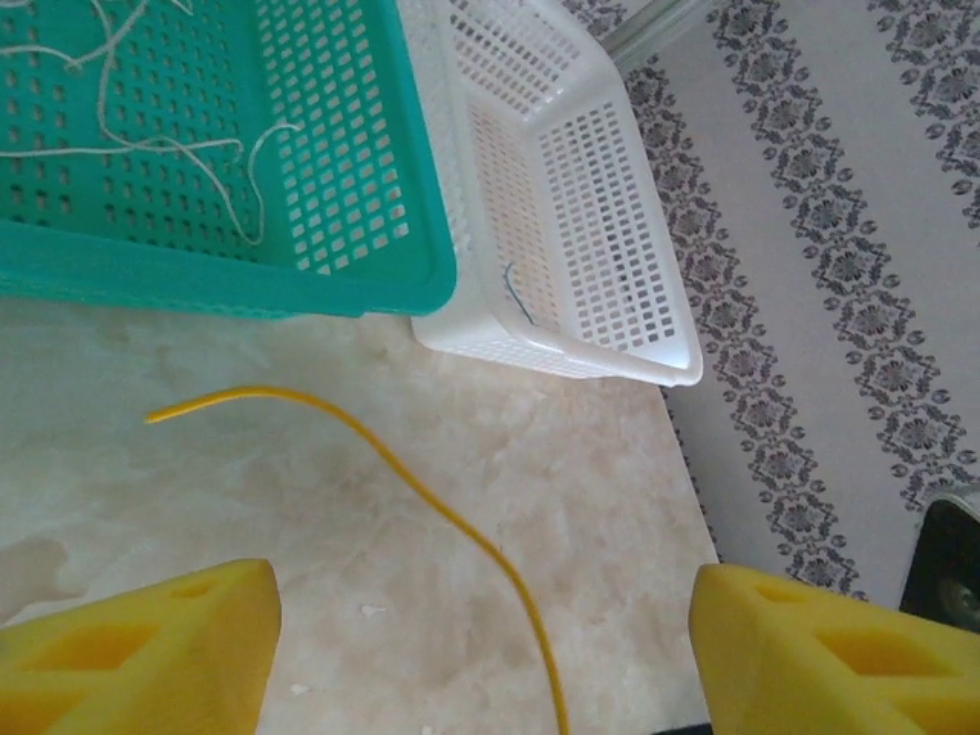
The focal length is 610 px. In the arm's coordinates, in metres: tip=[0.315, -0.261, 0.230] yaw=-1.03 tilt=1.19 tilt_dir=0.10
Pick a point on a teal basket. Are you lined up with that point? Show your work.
Teal basket: pixel (130, 228)
Where the gripper would land if it went straight down: (59, 666)
Error right in the image ≈ -0.034 m, ignoring height (the point only appears right of the landing spot because of the viewpoint)
Error up in the image ≈ 0.187 m
Image right, in the arm's axes = (cos(yaw), sin(yaw)) = (cos(-1.03), sin(-1.03)) = (0.515, -0.857)
Image up, in the arm's axes = (-sin(yaw), cos(yaw)) = (0.857, 0.515)
Move = error right × image right + error up × image up = -0.034 × (0.515, -0.857) + 0.187 × (0.857, 0.515) = (0.143, 0.125) m
New position = tip + move = (0.315, -0.261) + (0.143, 0.125) = (0.458, -0.136) m
Length of the move = √(0.143² + 0.125²) = 0.190 m
Lined up (within 0.02 m)? 0.190 ≥ 0.02, so no
